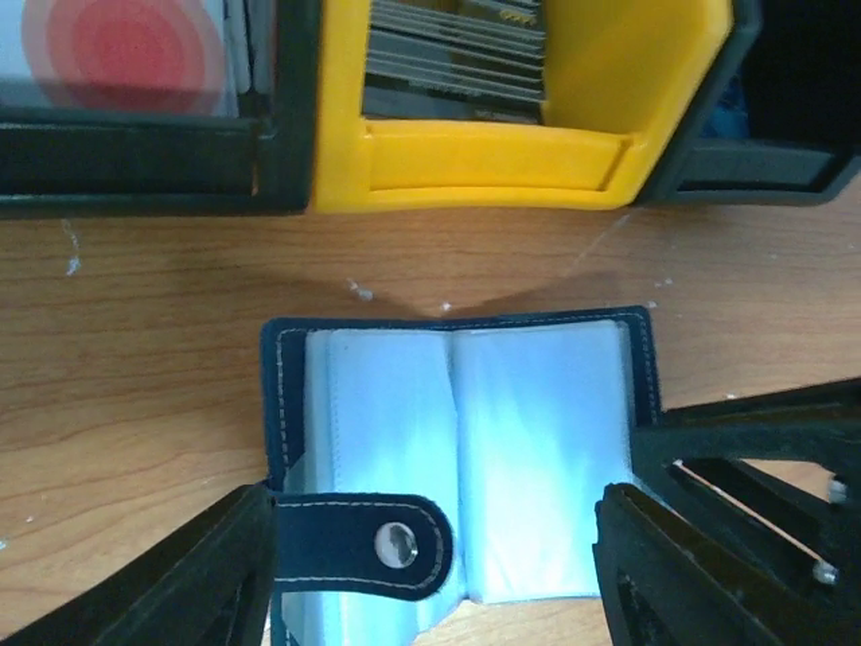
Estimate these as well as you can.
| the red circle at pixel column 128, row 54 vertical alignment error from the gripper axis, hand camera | Up: 80 mm. |
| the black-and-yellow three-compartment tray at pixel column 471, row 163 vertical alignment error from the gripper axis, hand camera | Up: 48 mm. |
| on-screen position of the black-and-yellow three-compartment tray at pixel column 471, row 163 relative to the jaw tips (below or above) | Above. |
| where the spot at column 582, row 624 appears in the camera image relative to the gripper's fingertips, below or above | Below. |
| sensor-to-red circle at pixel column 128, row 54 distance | 162 mm. |
